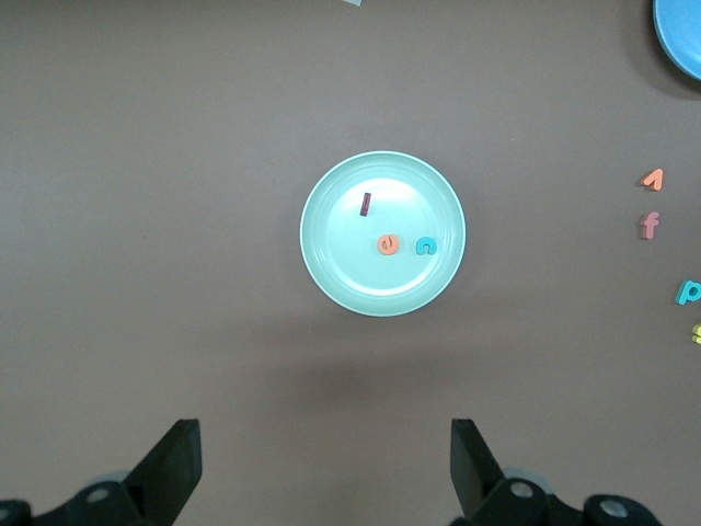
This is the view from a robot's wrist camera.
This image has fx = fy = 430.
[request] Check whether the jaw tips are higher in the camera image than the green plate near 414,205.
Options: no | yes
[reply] no
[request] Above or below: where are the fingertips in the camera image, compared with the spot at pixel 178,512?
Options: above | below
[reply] above
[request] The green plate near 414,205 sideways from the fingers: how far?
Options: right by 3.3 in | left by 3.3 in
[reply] right by 3.3 in
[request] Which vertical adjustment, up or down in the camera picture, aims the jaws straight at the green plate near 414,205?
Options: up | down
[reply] up
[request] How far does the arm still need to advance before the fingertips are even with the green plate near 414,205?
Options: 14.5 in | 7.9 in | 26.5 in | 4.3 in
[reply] 14.5 in
